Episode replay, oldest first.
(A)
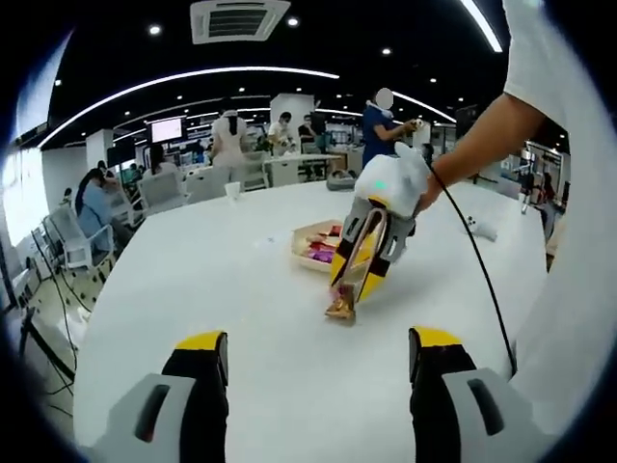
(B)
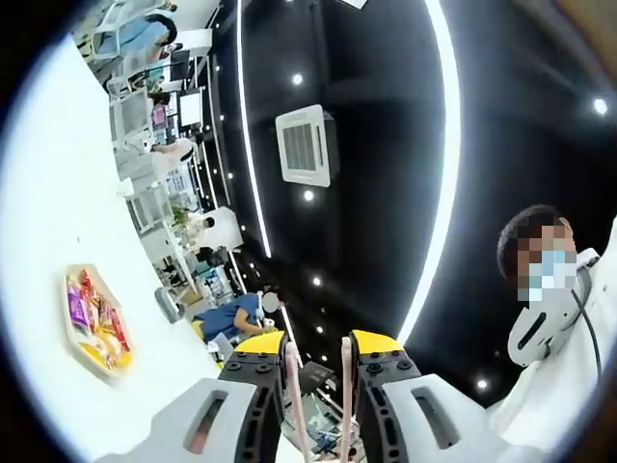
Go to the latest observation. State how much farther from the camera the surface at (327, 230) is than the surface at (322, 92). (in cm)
87.8

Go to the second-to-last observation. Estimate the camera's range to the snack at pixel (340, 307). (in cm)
27.3

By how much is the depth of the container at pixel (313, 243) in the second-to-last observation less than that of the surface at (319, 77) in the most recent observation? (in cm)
144.8

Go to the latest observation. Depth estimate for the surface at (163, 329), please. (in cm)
53.2

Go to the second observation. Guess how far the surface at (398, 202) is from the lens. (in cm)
190.6

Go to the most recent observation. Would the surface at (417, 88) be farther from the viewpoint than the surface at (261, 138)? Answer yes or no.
No

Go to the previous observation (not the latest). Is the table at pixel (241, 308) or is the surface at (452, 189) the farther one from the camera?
surface at (452, 189)

